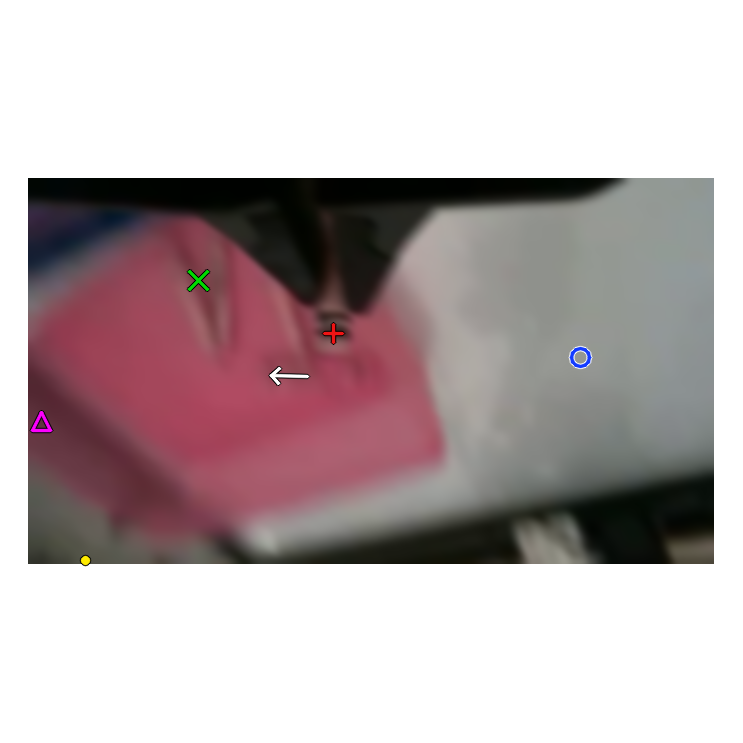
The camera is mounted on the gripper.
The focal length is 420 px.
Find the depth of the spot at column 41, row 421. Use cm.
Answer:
30.3 cm.
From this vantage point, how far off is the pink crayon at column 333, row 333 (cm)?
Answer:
10.4 cm.
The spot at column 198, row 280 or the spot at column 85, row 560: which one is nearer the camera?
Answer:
The spot at column 198, row 280.
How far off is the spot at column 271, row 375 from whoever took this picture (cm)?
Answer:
31.9 cm.
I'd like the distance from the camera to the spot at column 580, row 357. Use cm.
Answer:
28.3 cm.
